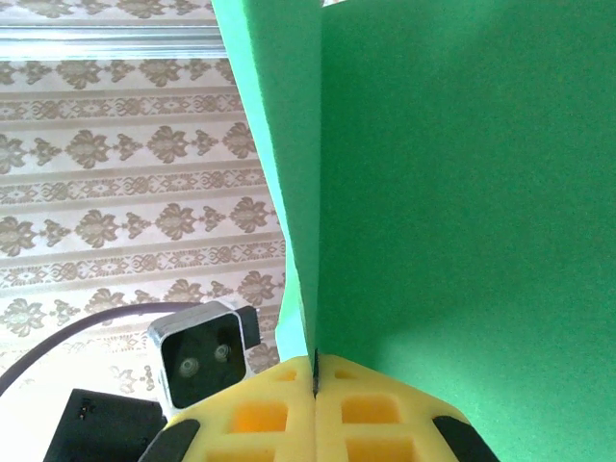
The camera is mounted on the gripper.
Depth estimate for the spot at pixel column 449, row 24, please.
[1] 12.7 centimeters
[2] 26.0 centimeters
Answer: [1]
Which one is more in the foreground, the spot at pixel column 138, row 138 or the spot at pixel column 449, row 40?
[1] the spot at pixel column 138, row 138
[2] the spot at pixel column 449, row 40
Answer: [2]
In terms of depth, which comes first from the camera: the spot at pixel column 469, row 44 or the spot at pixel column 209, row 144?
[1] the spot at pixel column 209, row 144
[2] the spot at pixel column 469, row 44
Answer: [2]
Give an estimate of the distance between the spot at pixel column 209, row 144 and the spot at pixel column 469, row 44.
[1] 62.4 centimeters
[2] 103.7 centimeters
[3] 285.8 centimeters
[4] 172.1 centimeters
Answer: [1]
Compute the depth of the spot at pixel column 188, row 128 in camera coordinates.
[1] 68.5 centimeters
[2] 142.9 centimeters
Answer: [1]
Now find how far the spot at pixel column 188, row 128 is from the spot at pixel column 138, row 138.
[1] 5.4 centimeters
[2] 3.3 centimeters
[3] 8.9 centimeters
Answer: [3]
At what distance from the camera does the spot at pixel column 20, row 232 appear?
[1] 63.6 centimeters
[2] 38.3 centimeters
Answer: [1]
